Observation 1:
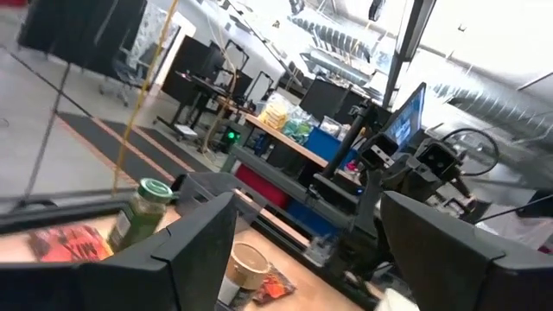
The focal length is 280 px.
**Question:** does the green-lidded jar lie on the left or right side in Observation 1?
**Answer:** left

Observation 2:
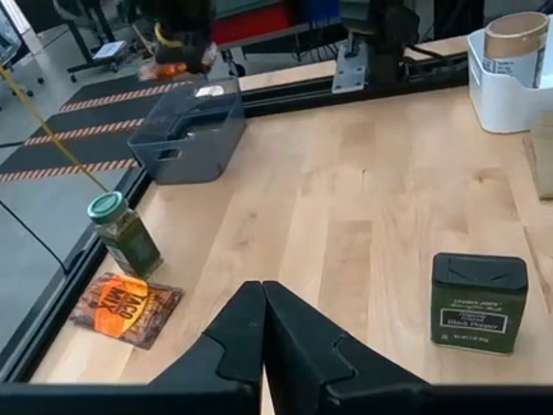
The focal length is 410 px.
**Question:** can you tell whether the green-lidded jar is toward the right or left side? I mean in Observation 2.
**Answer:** left

